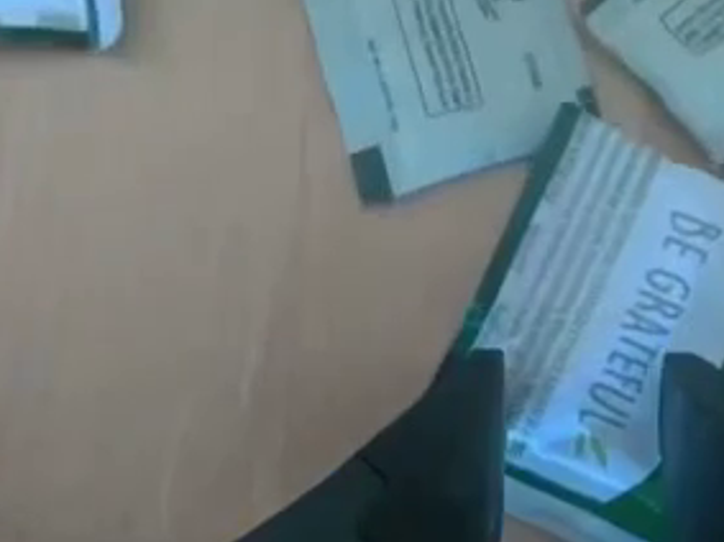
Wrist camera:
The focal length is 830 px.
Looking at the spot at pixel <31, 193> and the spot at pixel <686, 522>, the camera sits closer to the spot at pixel <686, 522>.
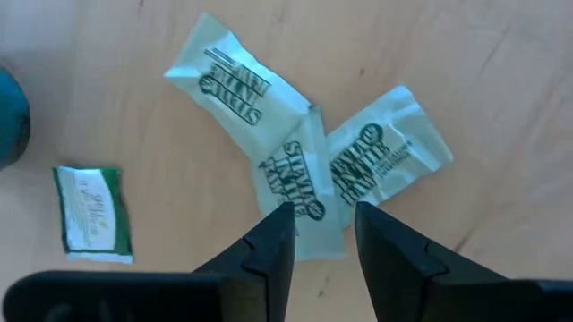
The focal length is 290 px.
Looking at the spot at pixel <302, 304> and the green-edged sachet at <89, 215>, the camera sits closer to the spot at pixel <302, 304>.
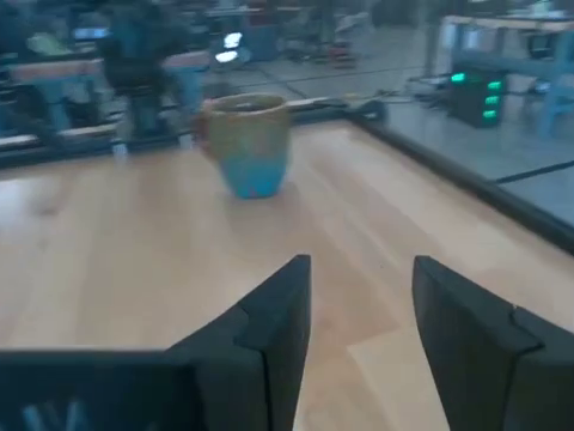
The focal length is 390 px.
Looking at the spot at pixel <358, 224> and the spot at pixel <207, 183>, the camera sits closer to the spot at pixel <358, 224>.
